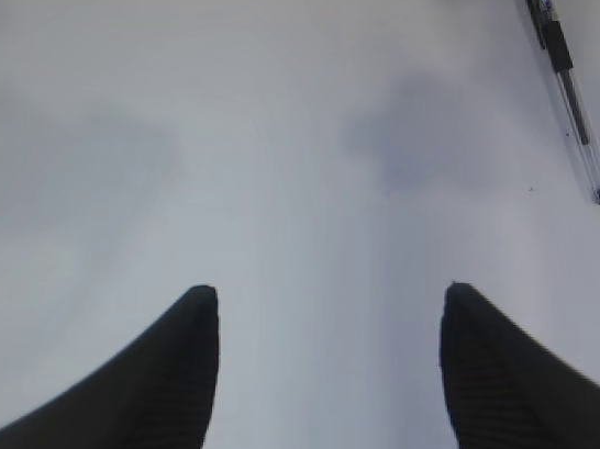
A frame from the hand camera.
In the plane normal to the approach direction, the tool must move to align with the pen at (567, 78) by 14.4 centimetres to the right and 1.3 centimetres up.
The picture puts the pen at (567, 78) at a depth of 32.5 centimetres.
